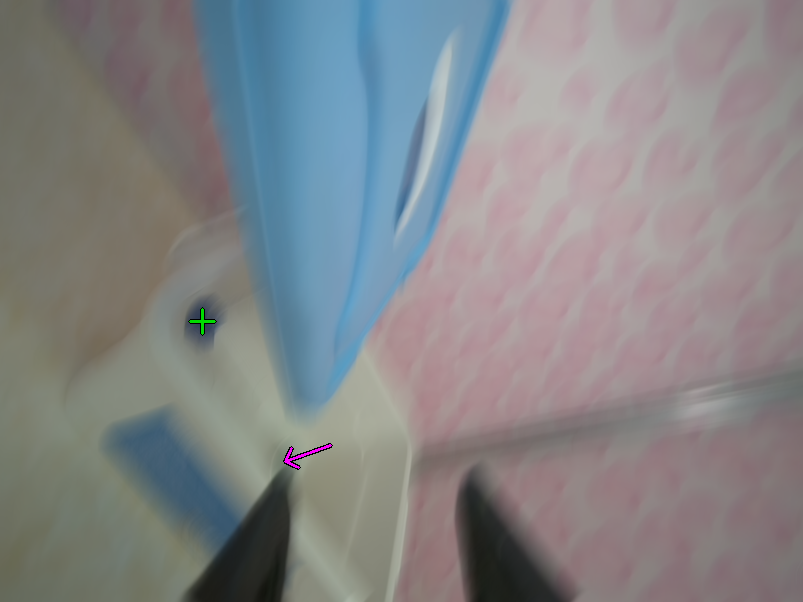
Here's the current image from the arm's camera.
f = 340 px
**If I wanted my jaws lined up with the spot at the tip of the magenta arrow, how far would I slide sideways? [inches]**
Left by 4.4 inches.

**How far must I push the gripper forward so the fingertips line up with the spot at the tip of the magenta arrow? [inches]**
9.4 inches.

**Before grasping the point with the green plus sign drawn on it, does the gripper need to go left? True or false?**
True.

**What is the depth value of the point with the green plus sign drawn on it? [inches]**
16.7 inches.

